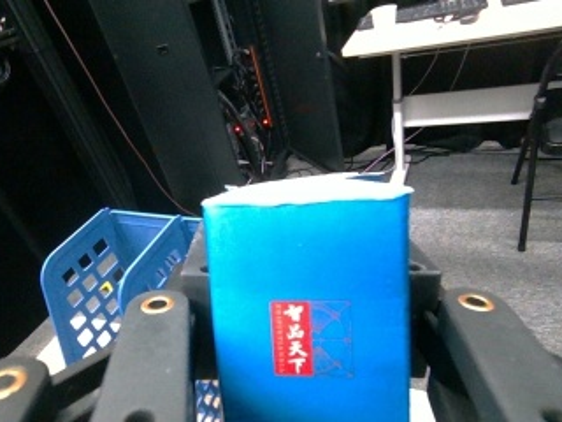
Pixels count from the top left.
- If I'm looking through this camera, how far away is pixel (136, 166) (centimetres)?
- approx. 150.8cm
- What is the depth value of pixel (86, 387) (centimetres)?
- approx. 6.5cm
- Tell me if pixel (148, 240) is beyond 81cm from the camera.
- no
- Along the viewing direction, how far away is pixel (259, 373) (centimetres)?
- approx. 7.2cm
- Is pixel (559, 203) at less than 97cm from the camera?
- no
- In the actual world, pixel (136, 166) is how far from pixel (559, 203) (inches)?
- approx. 68.0in
